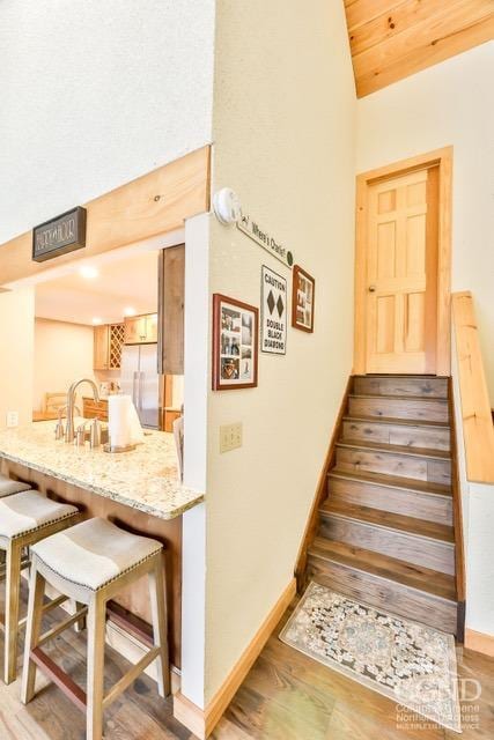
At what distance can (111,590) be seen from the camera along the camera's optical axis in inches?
46.4

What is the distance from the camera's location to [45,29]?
195cm

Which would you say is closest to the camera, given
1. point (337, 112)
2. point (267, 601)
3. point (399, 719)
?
point (399, 719)

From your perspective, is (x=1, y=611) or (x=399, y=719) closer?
(x=399, y=719)

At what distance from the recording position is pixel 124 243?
56.7 inches

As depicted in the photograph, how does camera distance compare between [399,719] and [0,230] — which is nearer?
[399,719]

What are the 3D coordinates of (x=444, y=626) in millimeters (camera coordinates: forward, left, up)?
(1712, -1045, -1353)

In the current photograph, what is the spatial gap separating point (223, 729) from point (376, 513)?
4.74ft

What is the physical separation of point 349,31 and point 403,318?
8.68ft

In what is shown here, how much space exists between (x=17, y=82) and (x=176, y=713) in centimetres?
356

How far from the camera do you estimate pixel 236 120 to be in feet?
4.28

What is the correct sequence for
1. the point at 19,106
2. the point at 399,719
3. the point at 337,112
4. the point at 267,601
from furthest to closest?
the point at 337,112 > the point at 19,106 > the point at 267,601 > the point at 399,719

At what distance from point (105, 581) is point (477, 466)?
5.49ft

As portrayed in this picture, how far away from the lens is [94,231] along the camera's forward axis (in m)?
1.58

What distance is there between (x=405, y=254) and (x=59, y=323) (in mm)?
5917

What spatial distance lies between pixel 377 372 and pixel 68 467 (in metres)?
2.91

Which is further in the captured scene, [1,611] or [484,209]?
[484,209]

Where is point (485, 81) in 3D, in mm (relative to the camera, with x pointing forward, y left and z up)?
(2836, -2085, 2525)

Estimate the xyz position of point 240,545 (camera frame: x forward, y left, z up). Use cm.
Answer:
(140, 3, -76)

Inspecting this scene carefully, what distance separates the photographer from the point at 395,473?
243cm

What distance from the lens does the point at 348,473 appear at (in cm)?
248

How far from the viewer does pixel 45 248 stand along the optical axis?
178 centimetres

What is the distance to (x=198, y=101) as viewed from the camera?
121 cm
